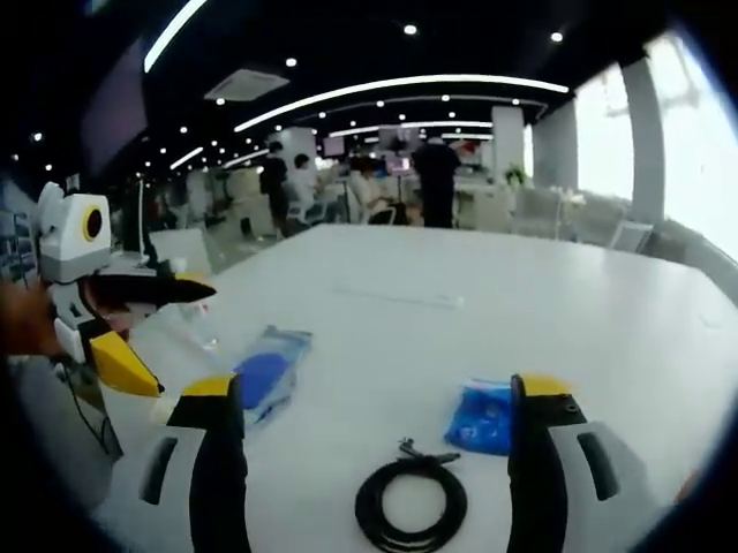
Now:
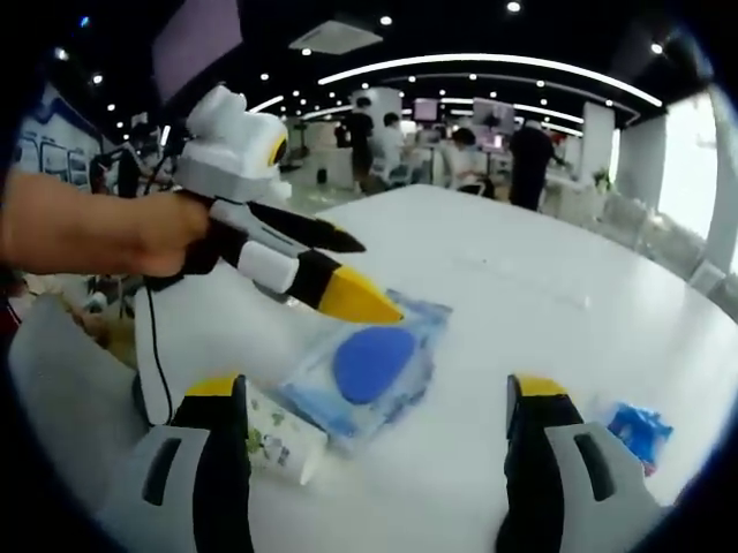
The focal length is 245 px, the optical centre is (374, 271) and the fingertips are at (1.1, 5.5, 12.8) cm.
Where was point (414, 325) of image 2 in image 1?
[284, 349]
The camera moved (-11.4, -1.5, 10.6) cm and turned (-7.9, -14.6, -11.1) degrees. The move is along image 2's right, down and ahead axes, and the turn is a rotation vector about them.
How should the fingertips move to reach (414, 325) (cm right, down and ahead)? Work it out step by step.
Same point in image 1: (284, 349)
Lens distortion: too large to triangulate
Depth ≈ 29.7 cm
Right of the camera ≈ 5.0 cm
Down from the camera ≈ 6.7 cm
Offset = (right, down, depth) − fingertips = (5.0, 6.7, 29.7) − (1.1, 5.5, 12.8) = (3.9, 1.2, 16.9) cm
Would the fingertips close on that exact spot? no
